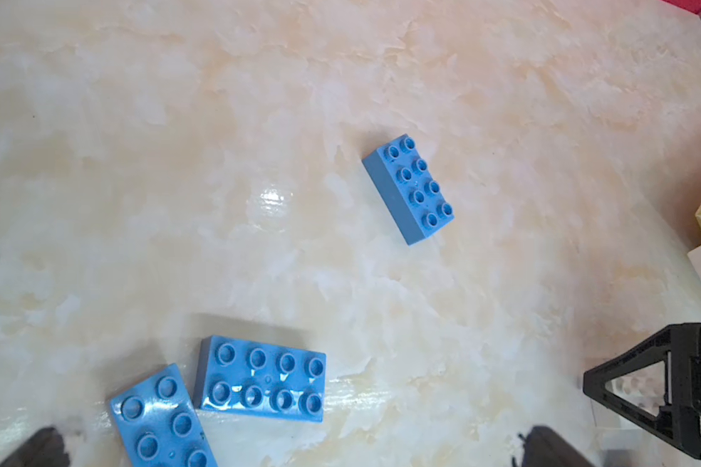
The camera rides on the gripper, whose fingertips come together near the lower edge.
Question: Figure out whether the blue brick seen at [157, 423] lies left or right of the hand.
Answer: left

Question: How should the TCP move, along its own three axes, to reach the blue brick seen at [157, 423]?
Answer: left 6.3cm, down 9.9cm, forward 8.1cm

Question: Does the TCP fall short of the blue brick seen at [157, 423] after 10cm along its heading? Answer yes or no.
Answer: no

